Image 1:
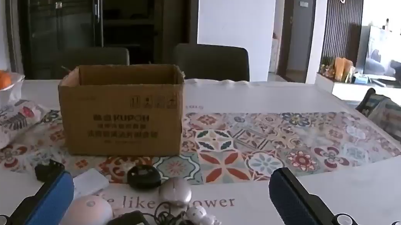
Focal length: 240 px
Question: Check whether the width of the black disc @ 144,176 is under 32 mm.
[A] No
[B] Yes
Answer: [A]

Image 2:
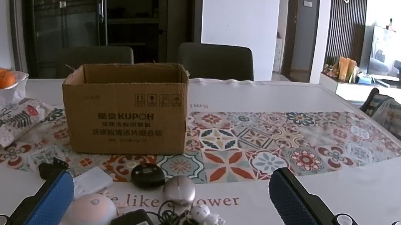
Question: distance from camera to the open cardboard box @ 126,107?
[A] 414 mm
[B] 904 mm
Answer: [A]

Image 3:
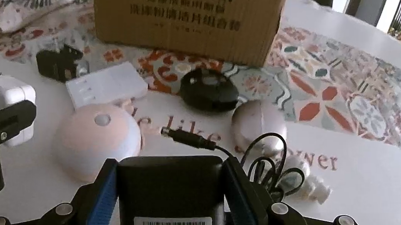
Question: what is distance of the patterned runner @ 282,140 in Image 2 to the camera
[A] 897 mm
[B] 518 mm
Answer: [B]

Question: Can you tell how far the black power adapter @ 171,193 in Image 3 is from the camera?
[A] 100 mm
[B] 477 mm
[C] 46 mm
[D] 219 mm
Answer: [A]

